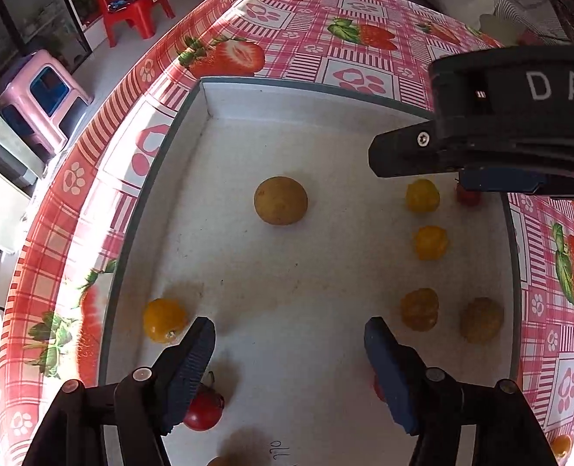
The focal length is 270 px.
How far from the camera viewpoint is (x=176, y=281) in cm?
13.5

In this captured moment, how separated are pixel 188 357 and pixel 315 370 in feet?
0.219

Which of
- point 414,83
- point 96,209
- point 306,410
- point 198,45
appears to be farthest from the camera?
point 414,83

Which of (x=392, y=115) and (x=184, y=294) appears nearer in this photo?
(x=184, y=294)

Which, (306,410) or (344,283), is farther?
(344,283)

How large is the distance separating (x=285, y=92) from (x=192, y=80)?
90mm

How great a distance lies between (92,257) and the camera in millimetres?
128

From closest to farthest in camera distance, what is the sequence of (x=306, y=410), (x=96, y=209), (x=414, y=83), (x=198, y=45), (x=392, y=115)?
(x=306, y=410) < (x=96, y=209) < (x=392, y=115) < (x=198, y=45) < (x=414, y=83)

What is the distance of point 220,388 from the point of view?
11.5 cm

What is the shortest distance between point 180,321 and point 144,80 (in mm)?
164

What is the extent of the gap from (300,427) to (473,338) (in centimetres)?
10.6

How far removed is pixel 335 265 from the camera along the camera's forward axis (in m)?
0.141

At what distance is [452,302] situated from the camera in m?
0.135

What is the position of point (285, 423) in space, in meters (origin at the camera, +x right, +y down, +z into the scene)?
(-0.001, 0.094, 0.109)

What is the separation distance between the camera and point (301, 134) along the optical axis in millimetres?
175

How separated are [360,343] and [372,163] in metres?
0.089

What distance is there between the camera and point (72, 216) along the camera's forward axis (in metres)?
0.118

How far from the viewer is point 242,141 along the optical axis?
0.171 meters

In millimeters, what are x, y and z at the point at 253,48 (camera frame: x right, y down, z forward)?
(-34, -187, 222)

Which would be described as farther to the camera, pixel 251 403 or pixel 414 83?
pixel 414 83

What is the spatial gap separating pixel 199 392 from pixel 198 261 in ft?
0.225

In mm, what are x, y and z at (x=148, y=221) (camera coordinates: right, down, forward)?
(-72, -7, 126)

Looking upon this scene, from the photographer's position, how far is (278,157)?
0.547 ft
